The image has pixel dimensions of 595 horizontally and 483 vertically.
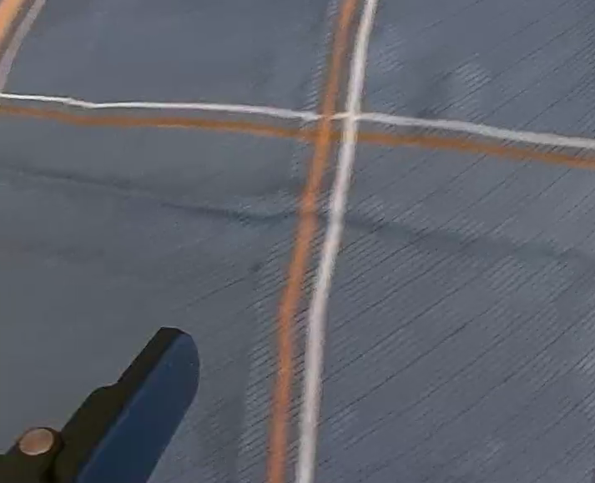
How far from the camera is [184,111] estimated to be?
0.203 meters

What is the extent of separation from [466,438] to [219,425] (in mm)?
82

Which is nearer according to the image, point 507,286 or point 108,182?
point 507,286

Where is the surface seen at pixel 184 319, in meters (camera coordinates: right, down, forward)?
(-0.041, 0.029, 0.182)

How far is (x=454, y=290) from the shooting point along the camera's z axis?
161mm

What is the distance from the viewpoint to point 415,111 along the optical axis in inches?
7.02

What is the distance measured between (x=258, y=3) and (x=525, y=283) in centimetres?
16.0

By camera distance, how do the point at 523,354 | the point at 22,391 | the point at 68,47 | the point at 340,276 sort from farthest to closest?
the point at 68,47
the point at 22,391
the point at 340,276
the point at 523,354

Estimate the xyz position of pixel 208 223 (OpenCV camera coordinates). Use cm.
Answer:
(-3.3, -0.6, 18.8)

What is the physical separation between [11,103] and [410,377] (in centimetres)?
23.1

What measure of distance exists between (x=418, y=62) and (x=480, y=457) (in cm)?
14.3

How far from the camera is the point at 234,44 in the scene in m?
0.205

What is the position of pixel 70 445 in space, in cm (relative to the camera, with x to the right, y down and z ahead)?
(-3.8, 3.3, 7.4)

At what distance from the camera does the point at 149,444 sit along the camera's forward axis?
0.089 m

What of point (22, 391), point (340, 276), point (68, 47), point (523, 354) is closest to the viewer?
point (523, 354)

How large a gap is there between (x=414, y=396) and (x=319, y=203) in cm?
7.3

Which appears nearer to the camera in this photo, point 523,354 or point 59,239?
point 523,354

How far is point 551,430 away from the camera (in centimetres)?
14.2

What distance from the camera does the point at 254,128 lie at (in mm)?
193

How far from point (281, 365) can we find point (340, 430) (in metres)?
0.029

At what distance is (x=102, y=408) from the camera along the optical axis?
0.272ft

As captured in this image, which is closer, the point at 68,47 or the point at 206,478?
the point at 206,478

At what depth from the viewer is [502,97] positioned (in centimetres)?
17.1
